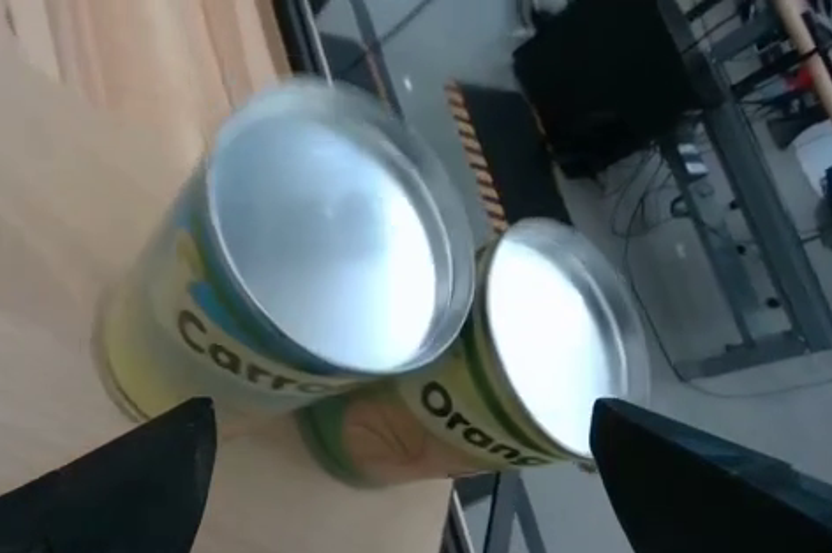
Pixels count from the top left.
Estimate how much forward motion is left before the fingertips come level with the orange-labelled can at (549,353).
0.043 m

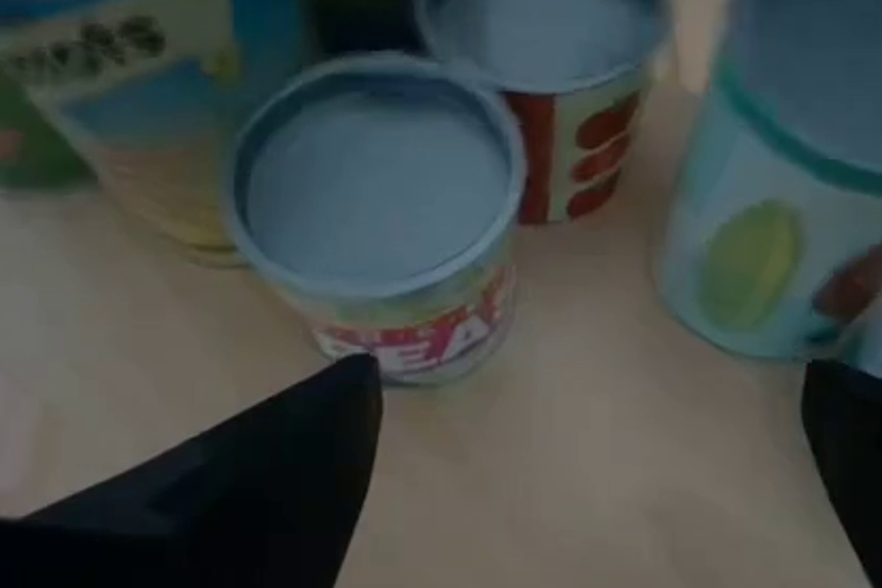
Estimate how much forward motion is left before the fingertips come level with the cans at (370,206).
0.037 m

